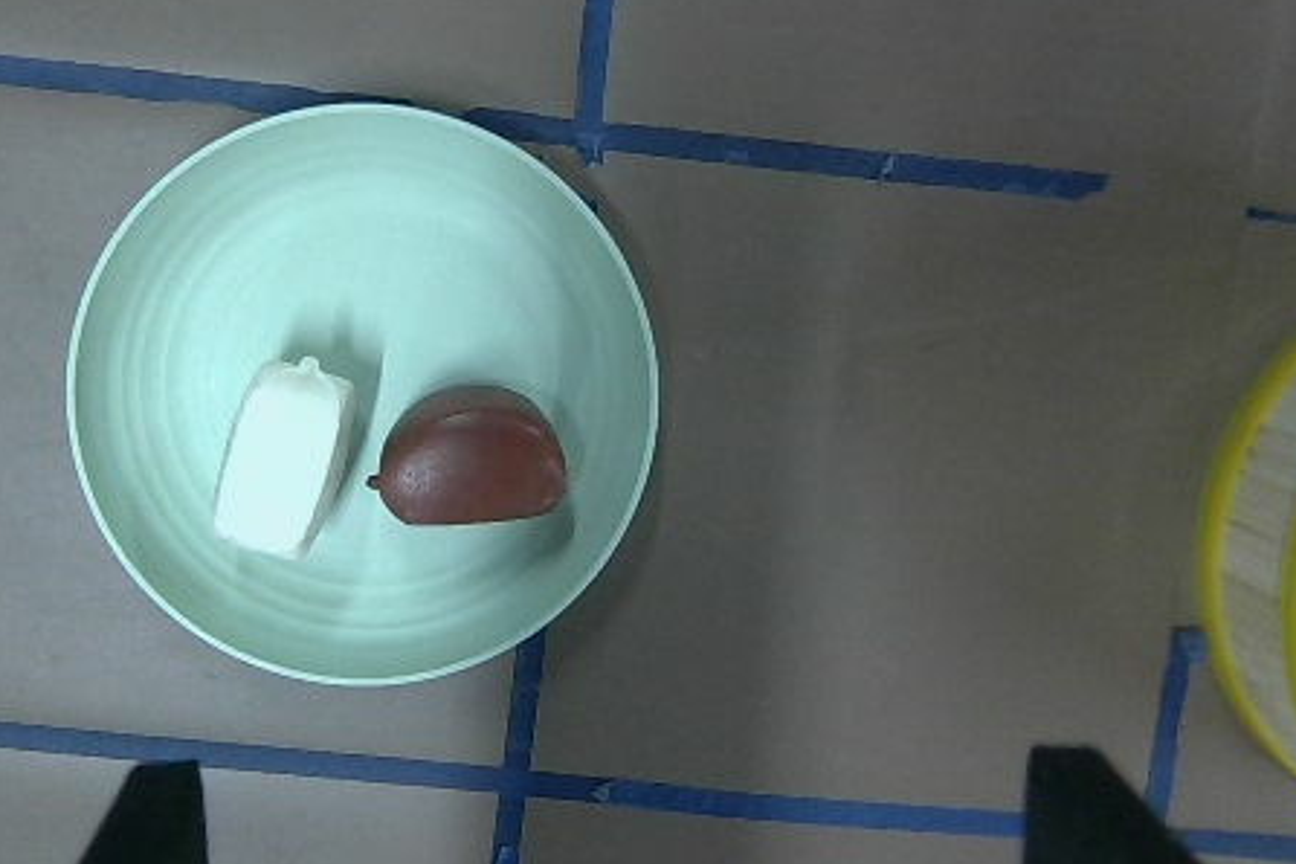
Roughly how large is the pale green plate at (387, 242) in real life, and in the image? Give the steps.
Real span ≈ 20.0 cm
Opposite edges: (68, 394), (656, 394)
Span in the image = 656 - 68 = 588 px
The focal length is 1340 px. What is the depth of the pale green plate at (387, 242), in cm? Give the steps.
Distance = focal length · real span / span in the image = 1340 · 20.0 / 588 = 45.6 cm
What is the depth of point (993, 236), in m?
0.484
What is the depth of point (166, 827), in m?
0.133
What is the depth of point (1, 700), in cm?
49.3
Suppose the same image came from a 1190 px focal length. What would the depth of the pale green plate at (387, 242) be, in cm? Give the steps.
Distance = focal length · real span / span in the image = 1190 · 20.0 / 588 = 40.5 cm
